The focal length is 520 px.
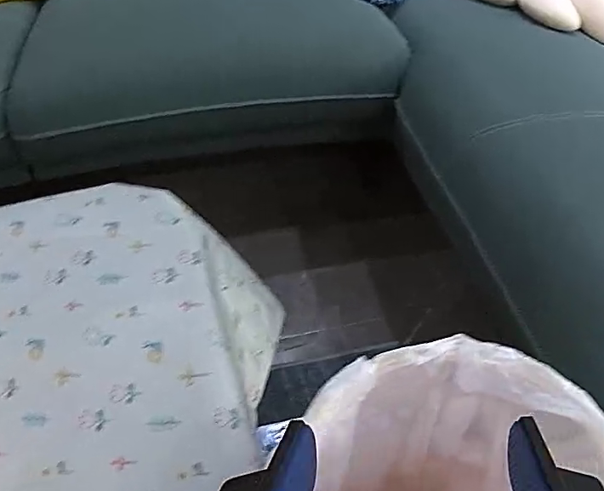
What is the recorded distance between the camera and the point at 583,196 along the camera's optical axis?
2.032 ft

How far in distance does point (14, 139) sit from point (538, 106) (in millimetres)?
837

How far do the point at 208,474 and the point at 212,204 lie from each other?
0.827m

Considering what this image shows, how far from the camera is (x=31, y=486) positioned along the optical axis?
292mm

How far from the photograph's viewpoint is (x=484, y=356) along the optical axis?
0.362 m

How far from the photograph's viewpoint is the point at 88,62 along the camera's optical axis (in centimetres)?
75.6

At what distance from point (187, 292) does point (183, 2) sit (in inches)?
26.22

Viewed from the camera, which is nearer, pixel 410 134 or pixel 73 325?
pixel 73 325

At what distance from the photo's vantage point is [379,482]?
1.515 feet

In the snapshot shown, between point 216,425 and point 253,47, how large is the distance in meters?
0.658

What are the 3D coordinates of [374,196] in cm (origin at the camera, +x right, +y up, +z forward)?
(16.2, 11.0, 117.2)

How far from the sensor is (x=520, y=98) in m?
0.767

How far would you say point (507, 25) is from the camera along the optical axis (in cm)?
96.7

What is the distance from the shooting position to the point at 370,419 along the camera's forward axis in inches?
15.07

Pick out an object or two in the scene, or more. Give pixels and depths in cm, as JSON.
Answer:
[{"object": "small bin", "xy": [566, 422], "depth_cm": 34.2}, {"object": "teal sofa", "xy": [238, 82], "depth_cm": 81.8}]

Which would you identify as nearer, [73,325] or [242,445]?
[242,445]

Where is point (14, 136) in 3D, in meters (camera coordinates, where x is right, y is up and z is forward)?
(-0.469, 0.180, 0.744)

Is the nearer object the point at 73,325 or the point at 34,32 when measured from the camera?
the point at 73,325
